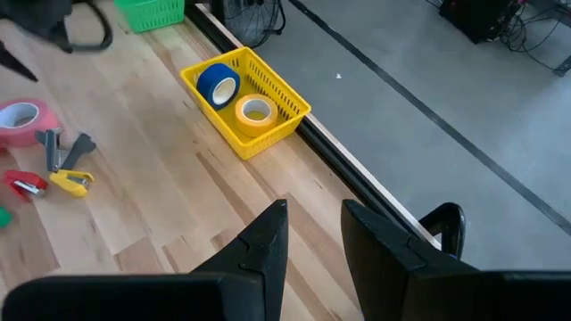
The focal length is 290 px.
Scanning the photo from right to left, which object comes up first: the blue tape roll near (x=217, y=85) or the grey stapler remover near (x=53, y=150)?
the blue tape roll
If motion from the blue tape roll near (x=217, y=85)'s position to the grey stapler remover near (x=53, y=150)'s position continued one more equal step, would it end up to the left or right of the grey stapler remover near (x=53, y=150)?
left
